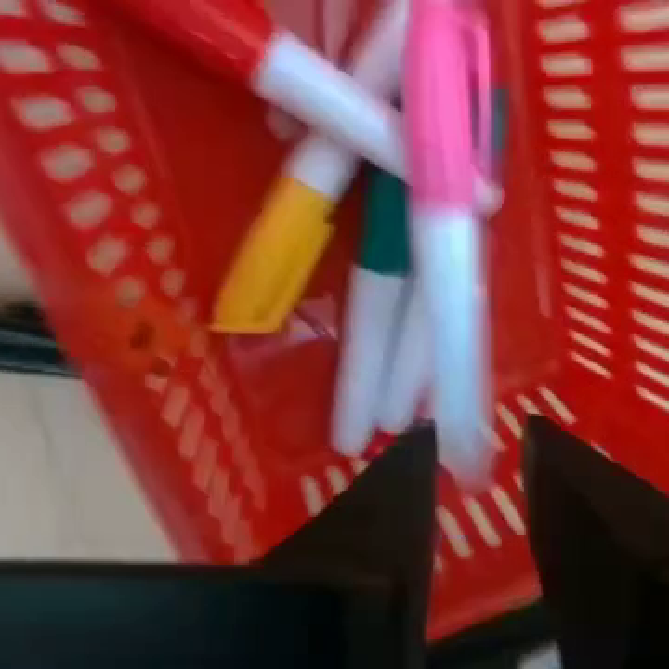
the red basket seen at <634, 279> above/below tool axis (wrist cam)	0.021 m up.
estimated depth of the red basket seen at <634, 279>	0.130 m.
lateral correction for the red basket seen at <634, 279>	Right.
